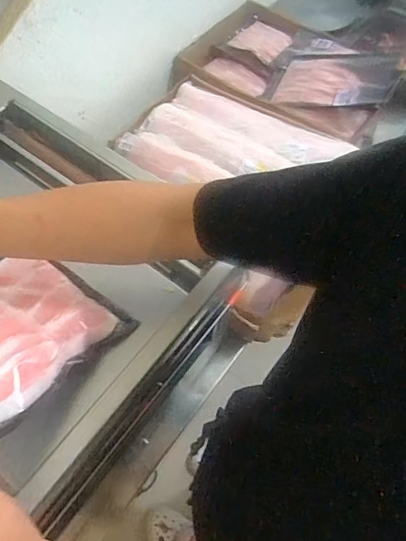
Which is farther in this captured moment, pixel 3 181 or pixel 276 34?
pixel 276 34

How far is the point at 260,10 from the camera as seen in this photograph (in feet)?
3.90

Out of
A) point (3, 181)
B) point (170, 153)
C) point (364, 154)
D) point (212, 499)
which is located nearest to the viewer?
point (364, 154)

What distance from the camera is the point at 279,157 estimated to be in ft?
3.24

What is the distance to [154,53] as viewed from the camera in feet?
3.78

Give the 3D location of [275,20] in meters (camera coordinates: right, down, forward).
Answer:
(0.211, -0.726, 1.212)

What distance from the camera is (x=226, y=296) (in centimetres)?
63.1

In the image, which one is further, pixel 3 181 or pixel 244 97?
pixel 244 97

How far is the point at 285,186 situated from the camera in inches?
14.71

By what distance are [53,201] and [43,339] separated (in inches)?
6.01

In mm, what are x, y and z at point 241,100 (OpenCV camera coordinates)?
(98, -436, 1081)

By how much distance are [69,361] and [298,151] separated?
2.437ft

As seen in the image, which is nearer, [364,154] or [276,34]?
[364,154]

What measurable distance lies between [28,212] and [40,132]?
296mm

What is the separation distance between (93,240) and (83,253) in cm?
2.0

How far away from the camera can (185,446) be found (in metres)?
1.40

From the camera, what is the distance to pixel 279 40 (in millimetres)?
1185

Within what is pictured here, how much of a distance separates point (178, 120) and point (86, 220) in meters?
0.68

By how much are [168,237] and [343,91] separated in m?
0.82

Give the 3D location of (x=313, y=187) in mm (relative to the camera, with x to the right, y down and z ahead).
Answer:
(95, -72, 367)

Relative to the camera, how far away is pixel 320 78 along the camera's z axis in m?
1.07

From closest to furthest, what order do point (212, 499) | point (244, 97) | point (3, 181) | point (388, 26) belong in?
point (212, 499)
point (3, 181)
point (244, 97)
point (388, 26)

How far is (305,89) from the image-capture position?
1071 millimetres
